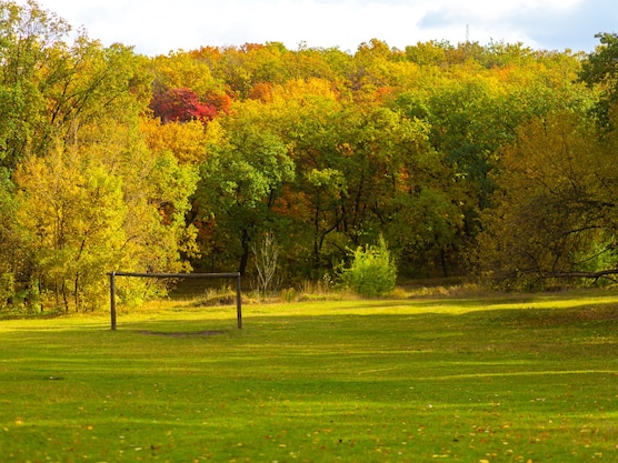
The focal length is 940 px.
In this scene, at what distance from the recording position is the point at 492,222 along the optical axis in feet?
170

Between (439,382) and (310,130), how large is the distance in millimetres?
52368

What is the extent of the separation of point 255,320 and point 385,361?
52.2 feet

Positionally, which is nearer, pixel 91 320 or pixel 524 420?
pixel 524 420

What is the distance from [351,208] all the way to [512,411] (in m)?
57.9

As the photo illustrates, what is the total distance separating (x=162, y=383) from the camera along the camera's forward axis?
60.1 feet

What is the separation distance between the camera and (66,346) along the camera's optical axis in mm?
27387

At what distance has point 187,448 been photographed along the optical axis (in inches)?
435

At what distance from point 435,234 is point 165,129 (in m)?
21.6

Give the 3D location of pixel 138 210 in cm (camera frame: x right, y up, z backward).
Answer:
(-967, 120, -5316)

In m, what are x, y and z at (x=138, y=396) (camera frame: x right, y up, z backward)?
(-2.90, -2.82, -15.95)

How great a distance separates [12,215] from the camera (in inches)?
2017

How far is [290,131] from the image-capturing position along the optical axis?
71053 mm

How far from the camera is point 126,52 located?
57802mm

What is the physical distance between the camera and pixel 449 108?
231 feet

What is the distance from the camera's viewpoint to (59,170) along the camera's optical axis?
158 ft

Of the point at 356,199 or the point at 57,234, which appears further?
the point at 356,199

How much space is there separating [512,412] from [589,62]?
25.0 metres

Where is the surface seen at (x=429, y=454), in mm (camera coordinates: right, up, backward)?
(1410, -2611, -10990)

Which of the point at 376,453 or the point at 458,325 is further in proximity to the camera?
the point at 458,325

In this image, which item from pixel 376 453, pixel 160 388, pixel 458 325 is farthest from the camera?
pixel 458 325

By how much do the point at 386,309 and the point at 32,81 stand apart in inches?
1060

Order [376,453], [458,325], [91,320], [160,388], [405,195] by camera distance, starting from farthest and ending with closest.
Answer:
1. [405,195]
2. [91,320]
3. [458,325]
4. [160,388]
5. [376,453]
